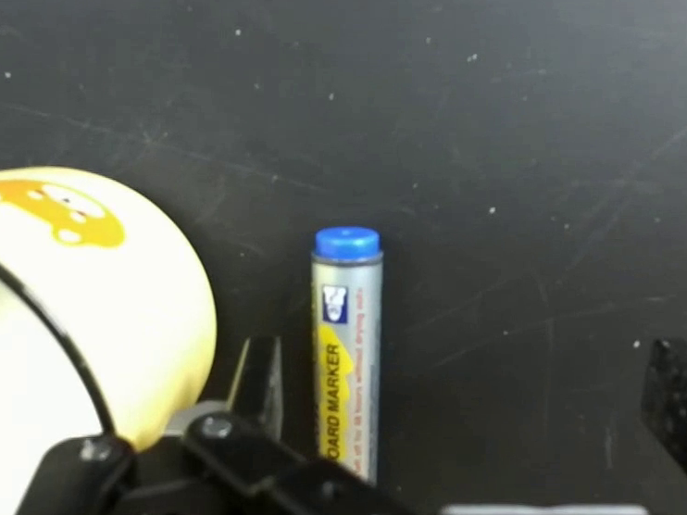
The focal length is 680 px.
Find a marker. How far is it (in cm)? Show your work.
Location: (348, 347)
Edge pixels: (314, 354), (380, 354)
Span in pixels = 380 - 314 = 66 px
Real span ~ 1.8 cm
Distance from the camera = focal length * real span / span in pixels = 680 * 1.8 / 66 = 18.5 cm
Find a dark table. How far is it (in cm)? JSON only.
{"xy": [533, 163], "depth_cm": 18.0}
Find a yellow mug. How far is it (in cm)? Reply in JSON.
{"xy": [152, 284], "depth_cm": 16.4}
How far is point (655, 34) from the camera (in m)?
0.169
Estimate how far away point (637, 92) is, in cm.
17.3
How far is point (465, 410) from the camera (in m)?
0.202
